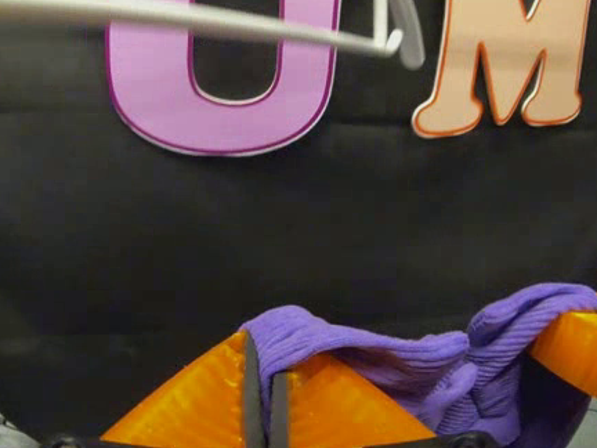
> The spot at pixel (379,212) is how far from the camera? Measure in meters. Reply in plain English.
The depth of the spot at pixel (379,212) is 0.563 m.
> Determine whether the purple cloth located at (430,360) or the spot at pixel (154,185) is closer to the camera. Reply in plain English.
When the purple cloth located at (430,360) and the spot at pixel (154,185) are compared by distance to the camera, the closer is the purple cloth located at (430,360).
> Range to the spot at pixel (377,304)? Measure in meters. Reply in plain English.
In camera coordinates, the spot at pixel (377,304) has a depth of 0.628 m.
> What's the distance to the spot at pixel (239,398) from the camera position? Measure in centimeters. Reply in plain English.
Looking through the camera, the spot at pixel (239,398) is about 10.8 cm away.
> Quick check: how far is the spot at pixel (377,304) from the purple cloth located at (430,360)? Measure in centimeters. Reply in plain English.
Measured in 3D, the distance from the spot at pixel (377,304) to the purple cloth located at (430,360) is 49.8 cm.
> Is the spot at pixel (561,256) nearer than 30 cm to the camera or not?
No
